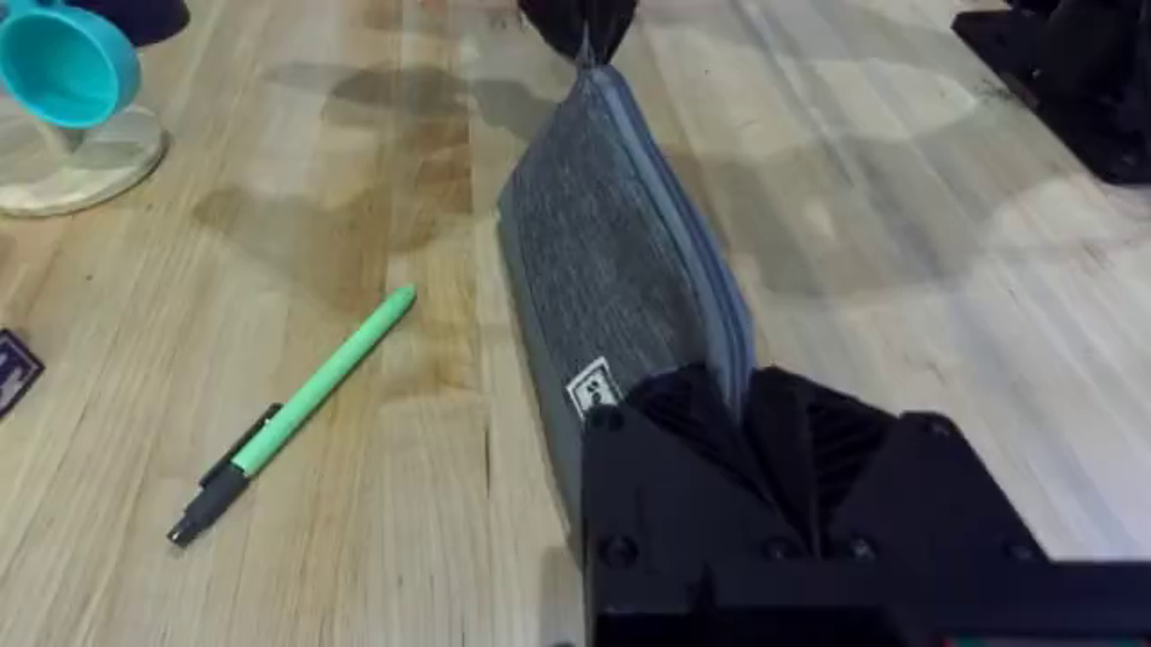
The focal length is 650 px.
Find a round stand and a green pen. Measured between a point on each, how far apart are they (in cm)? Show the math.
Round stand: pixel (69, 169), depth ≈ 36.4 cm
Green pen: pixel (225, 482), depth ≈ 25.4 cm
Gap across the image ≈ 20.8 cm
Depth gap = 36.4 - 25.4 = 11.0 cm
Straight-line distance = sqrt(gap across the image^2 + depth gap^2) = sqrt(20.8^2 + 11.0^2) = 23.5 cm
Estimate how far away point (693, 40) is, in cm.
49.2
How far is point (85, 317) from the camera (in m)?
0.312
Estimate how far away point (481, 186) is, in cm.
38.0
